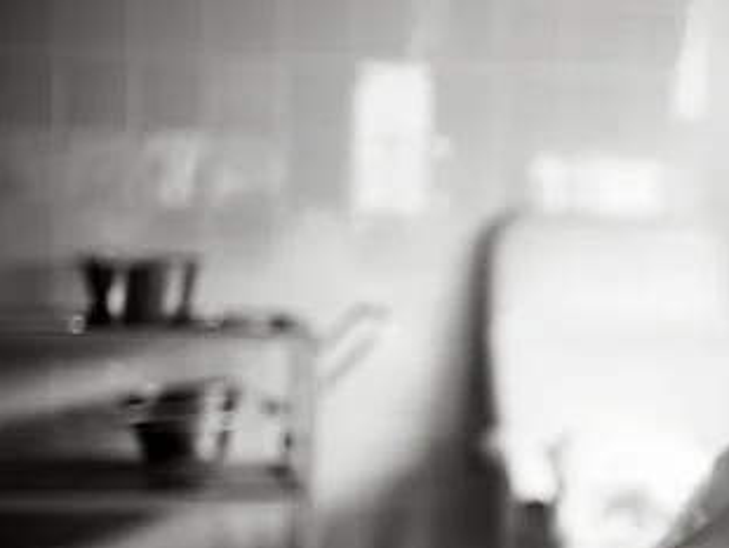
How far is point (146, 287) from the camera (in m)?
3.336
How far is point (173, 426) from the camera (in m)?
3.324
